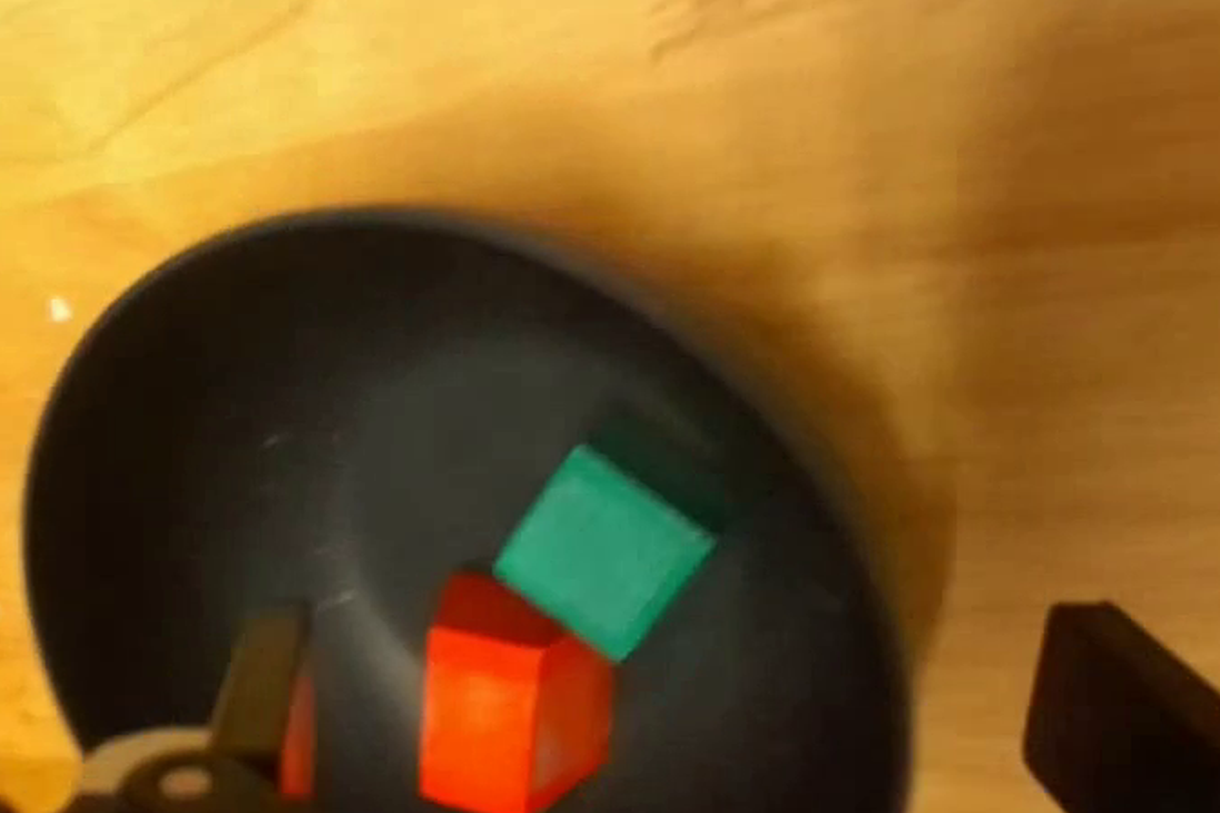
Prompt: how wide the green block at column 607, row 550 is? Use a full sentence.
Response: The width across the green block at column 607, row 550 works out to 3.3 cm.

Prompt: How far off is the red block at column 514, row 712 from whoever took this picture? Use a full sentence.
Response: By my estimate, the red block at column 514, row 712 is 26.7 cm from the camera.

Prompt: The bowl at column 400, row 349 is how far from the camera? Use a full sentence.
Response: Looking through the camera, the bowl at column 400, row 349 is about 27.4 cm away.

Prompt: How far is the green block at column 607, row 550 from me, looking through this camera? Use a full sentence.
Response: The green block at column 607, row 550 is at a depth of 25.7 cm.

